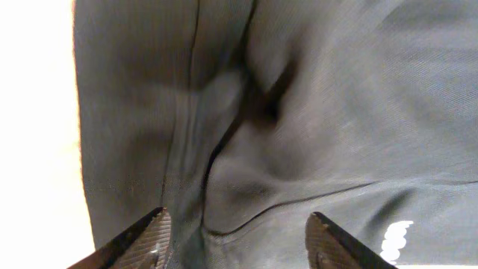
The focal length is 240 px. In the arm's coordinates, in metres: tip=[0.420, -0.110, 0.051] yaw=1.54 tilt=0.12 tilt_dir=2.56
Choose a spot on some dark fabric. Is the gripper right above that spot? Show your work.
Dark fabric: pixel (337, 79)
Spot straight below the gripper: (232, 162)
Offset right in the picture: about 0.058 m
Offset up in the picture: about 0.049 m
Picture right, in the arm's axes = (cos(yaw), sin(yaw)) = (cos(1.54), sin(1.54)) = (0.031, 1.000)
Picture up, in the arm's axes = (-sin(yaw), cos(yaw)) = (-1.000, 0.031)
Move = offset right * picture right + offset up * picture up = 0.058 * (0.031, 1.000) + 0.049 * (-1.000, 0.031) = (-0.047, 0.060) m
New position = tip + move = (0.420, -0.110) + (-0.047, 0.060) = (0.373, -0.050) m
Distance to move = sqrt((-0.047)^2 + 0.060^2) = 0.076 m
Lined up (within 0.02 m)? 0.076 >= 0.02, so no
